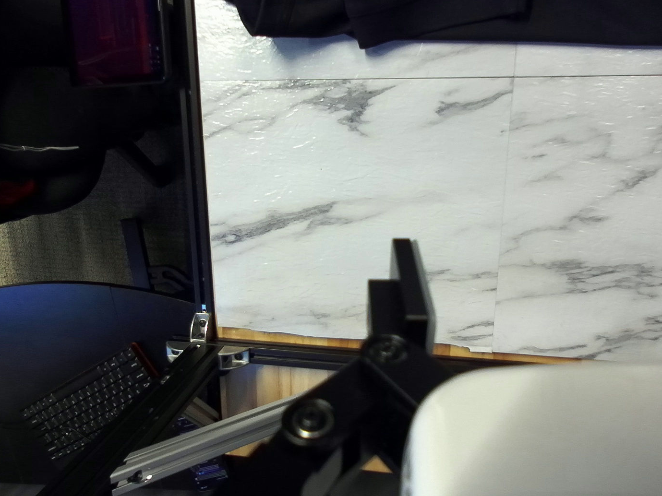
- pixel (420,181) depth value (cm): 49.8
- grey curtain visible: No
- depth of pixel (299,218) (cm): 53.3
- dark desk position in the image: (21,324)
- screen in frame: Yes
